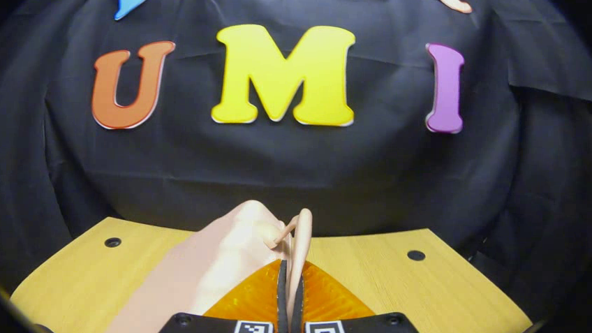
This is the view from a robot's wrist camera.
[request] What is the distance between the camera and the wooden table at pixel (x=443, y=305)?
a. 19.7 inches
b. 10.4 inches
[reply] b
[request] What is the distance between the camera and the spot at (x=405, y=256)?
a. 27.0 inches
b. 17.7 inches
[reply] b
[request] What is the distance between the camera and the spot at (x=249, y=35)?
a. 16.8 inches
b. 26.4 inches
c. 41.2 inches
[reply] a
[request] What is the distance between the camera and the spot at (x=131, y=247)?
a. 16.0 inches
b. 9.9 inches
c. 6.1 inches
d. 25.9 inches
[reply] a
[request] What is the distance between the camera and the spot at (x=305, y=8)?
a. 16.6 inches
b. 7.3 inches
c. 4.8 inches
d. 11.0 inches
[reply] a
